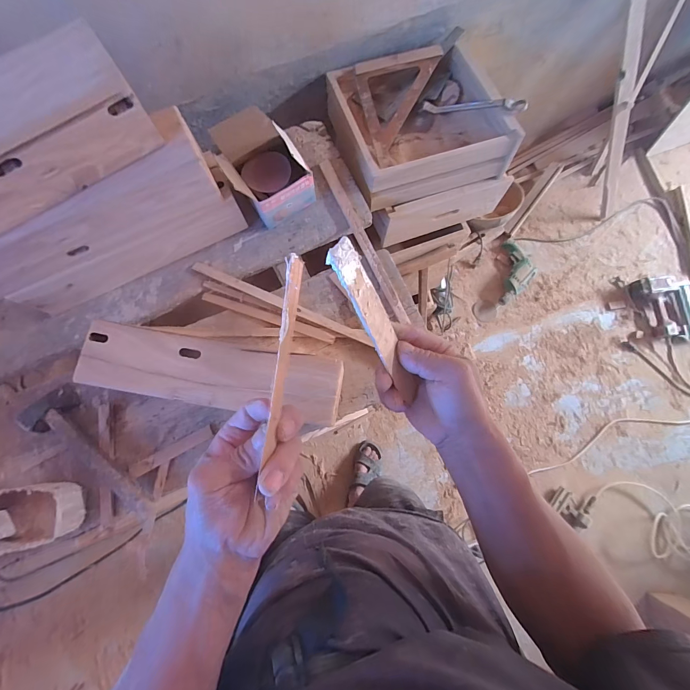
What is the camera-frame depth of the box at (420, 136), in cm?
87.4
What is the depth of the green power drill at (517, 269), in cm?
145.4
